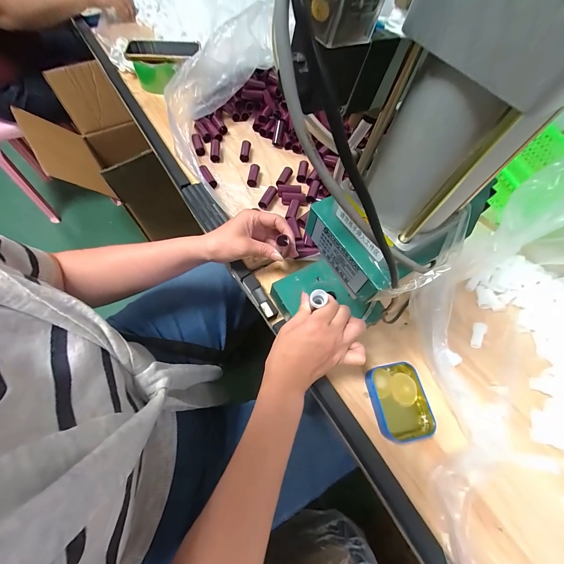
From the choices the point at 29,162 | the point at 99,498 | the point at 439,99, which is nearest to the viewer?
the point at 439,99

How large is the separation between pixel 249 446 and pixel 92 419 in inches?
6.07

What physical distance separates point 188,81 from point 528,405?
795 mm

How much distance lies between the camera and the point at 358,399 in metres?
0.364

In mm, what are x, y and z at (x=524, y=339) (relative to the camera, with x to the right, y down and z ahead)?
(399, 95, 423)

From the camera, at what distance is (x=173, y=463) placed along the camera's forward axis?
1.072 feet

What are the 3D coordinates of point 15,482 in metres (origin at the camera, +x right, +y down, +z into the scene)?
(-0.161, 0.121, 0.156)

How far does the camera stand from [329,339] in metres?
0.296

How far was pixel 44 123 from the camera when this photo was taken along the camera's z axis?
0.757 metres

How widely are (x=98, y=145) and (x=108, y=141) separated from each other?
0.045 metres

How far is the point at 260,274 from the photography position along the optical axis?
1.421ft

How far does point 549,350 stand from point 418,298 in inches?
8.72

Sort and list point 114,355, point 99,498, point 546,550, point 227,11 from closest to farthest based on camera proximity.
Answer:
point 99,498, point 114,355, point 546,550, point 227,11

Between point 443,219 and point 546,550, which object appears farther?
point 546,550

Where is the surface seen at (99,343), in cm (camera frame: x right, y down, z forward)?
(-18.5, 6.2, 26.0)

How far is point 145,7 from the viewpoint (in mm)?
773

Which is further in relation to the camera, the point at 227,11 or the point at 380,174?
the point at 227,11

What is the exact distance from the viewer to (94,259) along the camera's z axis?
14.72 inches

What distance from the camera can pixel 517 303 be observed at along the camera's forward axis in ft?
1.469

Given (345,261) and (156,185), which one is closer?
(345,261)

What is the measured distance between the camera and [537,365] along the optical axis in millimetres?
404

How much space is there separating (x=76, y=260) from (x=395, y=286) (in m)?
0.423

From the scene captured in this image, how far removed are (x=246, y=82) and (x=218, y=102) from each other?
2.94 inches
